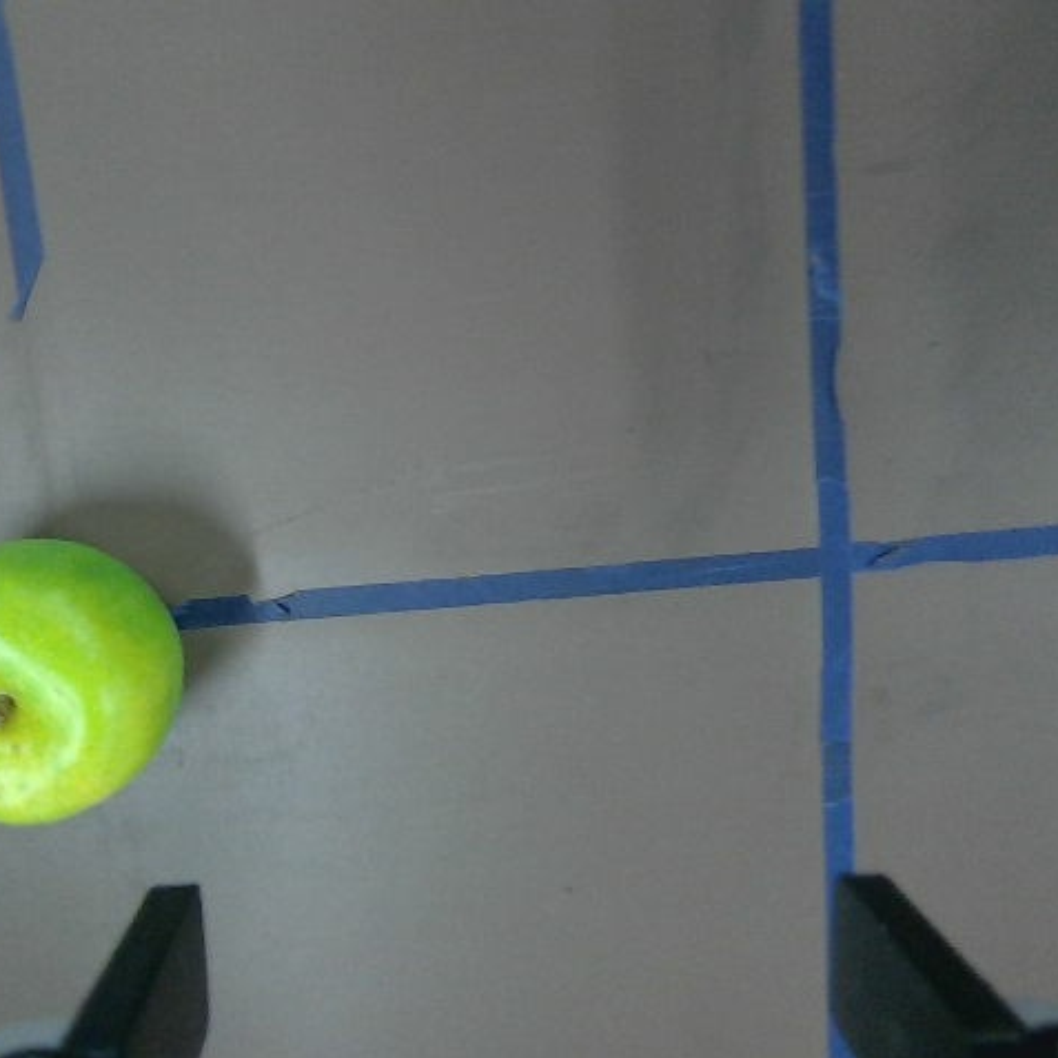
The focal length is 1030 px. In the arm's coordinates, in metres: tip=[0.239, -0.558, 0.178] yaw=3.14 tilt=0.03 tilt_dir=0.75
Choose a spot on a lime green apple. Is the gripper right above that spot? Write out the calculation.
Lime green apple: pixel (29, 682)
Spot straight below the gripper: (485, 636)
Gap right in the picture ≈ -0.126 m
Gap up in the picture ≈ 0.004 m
Picture right, in the arm's axes = (cos(yaw), sin(yaw)) = (cos(3.14), sin(3.14)) = (-1.000, 0.002)
Picture up, in the arm's axes = (-sin(yaw), cos(yaw)) = (-0.002, -1.000)
Move = gap right · picture right + gap up · picture up = -0.126 · (-1.000, 0.002) + 0.004 · (-0.002, -1.000) = (0.126, -0.004) m
Target = tip + move = (0.239, -0.558) + (0.126, -0.004) = (0.365, -0.562) m
Distance to move = √(0.126² + (-0.004)²) = 0.126 m
Lined up (within 0.02 m)? 0.126 ≥ 0.02, so no
